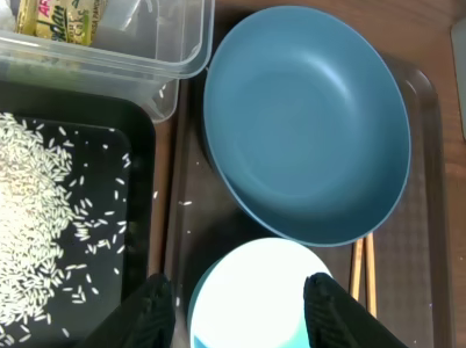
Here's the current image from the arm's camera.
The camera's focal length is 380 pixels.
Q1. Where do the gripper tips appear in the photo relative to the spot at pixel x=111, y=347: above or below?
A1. Above

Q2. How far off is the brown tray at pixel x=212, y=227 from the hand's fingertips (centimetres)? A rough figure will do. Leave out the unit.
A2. 21

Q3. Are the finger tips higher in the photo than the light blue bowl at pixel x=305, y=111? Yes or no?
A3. No

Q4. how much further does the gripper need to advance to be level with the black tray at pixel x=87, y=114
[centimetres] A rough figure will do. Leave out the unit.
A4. 18

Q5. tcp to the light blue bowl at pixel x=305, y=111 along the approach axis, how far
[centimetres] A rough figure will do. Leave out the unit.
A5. 27

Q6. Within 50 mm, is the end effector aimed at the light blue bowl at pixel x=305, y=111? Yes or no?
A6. No

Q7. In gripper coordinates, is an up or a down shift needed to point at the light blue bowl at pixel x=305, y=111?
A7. down

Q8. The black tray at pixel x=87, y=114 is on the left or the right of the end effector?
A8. left

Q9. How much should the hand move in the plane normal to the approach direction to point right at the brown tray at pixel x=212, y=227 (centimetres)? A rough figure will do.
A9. left: 2, down: 11

